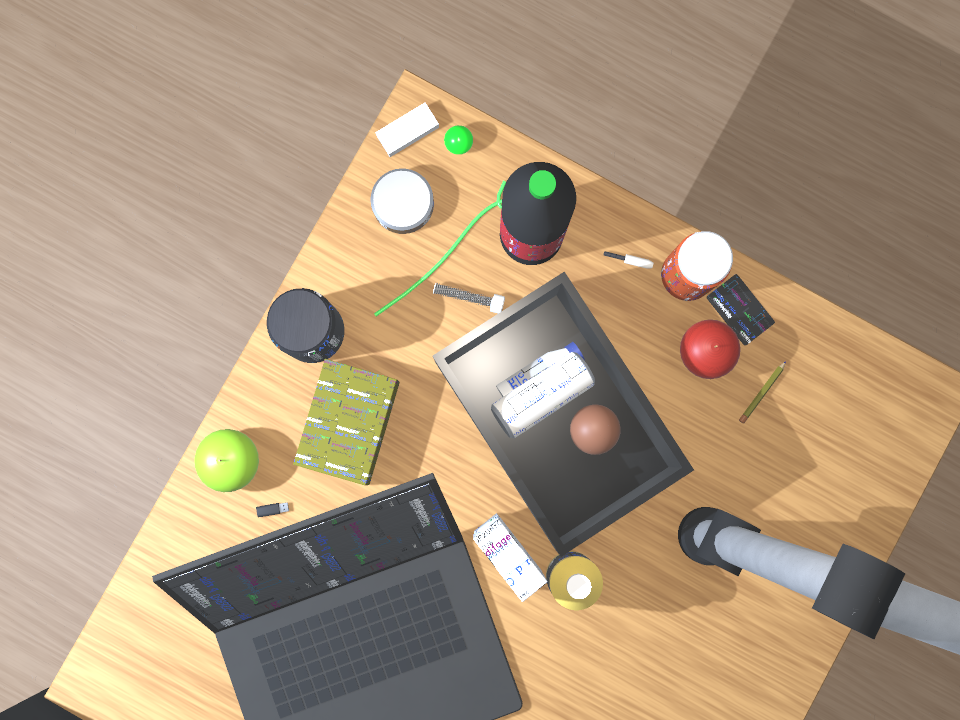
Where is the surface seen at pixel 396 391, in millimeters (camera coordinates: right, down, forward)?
(-113, 43, 1684)

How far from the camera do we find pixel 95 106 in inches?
99.27

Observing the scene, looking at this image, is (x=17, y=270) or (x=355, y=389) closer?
(x=355, y=389)

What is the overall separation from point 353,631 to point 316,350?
15.05 inches

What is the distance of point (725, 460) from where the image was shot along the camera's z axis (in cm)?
168.6

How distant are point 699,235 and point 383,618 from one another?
651 mm

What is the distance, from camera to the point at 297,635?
165.6cm

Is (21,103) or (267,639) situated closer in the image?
(267,639)

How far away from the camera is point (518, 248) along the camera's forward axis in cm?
160.5

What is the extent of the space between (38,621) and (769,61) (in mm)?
1836

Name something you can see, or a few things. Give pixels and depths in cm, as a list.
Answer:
- box (346, 422): 163.0 cm
- pencil (762, 393): 168.5 cm

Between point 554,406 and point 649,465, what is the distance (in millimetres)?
173

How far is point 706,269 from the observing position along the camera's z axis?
155.9 cm

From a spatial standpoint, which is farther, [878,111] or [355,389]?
[878,111]

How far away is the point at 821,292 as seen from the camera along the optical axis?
248.9cm

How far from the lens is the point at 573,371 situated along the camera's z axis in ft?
5.264

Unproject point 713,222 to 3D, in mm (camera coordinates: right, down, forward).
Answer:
(469, -276, 2500)

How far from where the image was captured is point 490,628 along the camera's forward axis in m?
1.657
